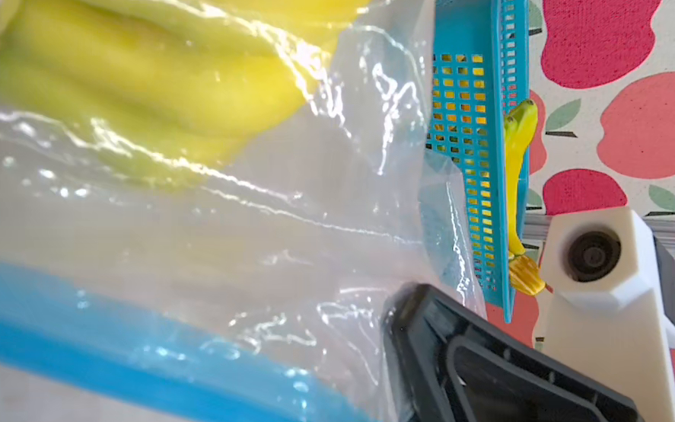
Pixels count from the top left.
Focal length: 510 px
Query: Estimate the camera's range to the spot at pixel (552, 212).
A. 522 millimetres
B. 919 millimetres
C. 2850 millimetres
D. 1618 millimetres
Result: B
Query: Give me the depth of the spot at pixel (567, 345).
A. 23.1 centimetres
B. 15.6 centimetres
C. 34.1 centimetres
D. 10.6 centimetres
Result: B
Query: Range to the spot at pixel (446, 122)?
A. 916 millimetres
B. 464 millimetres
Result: B
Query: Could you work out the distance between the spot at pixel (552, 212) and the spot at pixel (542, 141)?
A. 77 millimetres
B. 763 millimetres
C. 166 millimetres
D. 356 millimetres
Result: C
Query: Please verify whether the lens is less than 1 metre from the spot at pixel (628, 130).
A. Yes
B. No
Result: A
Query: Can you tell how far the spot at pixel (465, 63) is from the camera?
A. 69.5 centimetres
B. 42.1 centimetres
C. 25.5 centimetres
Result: B
